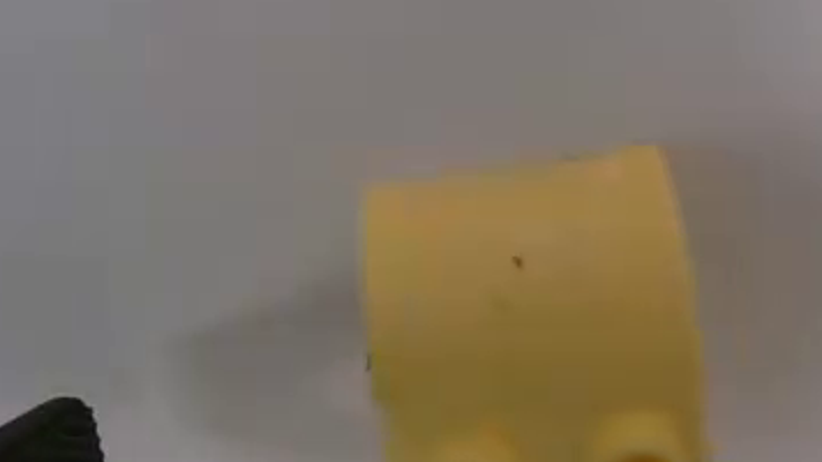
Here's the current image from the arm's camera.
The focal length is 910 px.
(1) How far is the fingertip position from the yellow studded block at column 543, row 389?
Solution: 0.5 in.
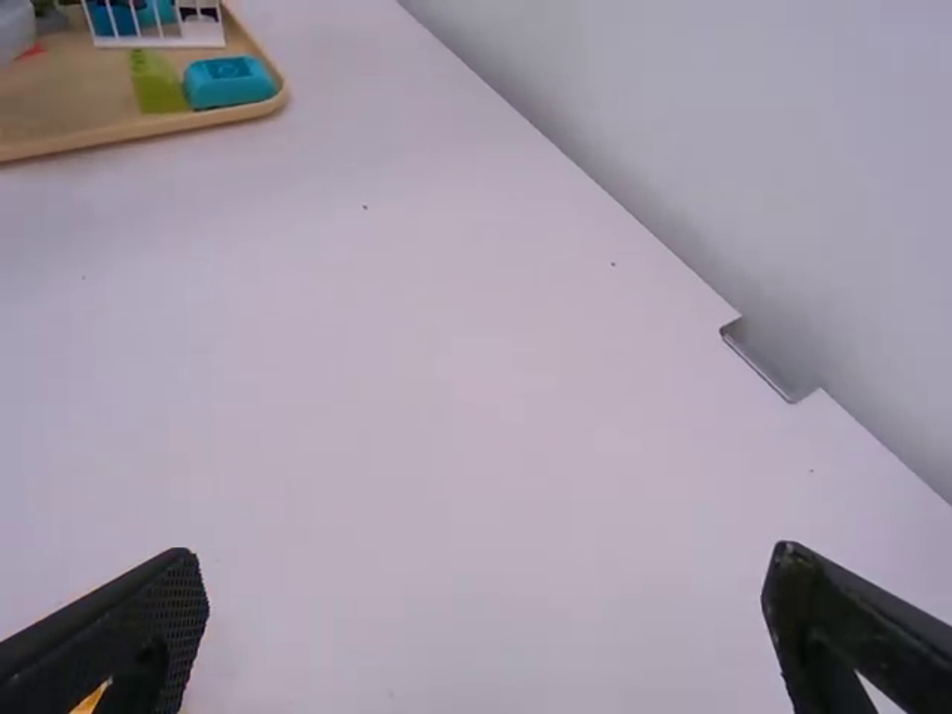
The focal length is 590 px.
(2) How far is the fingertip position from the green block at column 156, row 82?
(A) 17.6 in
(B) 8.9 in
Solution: (A)
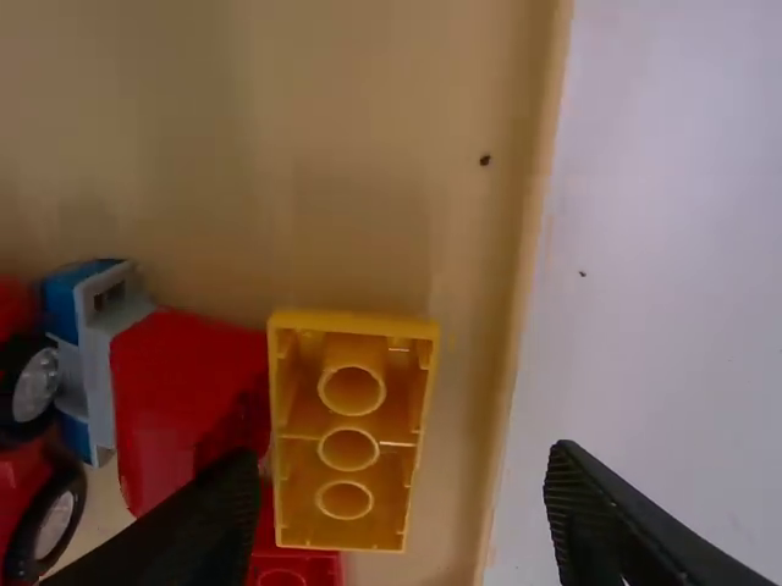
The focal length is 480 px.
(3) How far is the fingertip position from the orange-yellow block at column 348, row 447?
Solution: 0.7 in.
